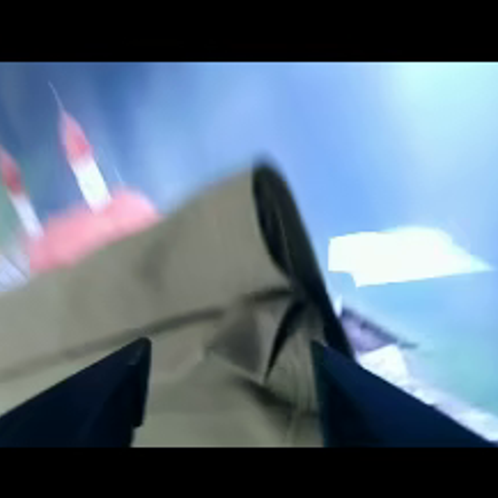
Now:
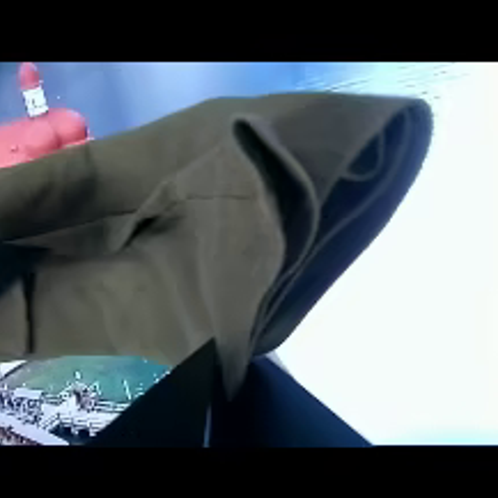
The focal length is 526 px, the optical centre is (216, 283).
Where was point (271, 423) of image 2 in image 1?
on the gripper
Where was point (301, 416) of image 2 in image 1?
on the gripper
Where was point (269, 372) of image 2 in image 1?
on the gripper
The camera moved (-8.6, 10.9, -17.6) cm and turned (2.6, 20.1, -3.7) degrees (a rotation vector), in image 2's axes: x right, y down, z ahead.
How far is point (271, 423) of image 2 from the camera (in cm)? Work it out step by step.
Same point in image 1: it moves with the camera, so can't triangulate
Depth ~ 10.9 cm
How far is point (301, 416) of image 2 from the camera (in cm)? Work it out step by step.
Same point in image 1: it moves with the camera, so can't triangulate
Depth ~ 11.0 cm
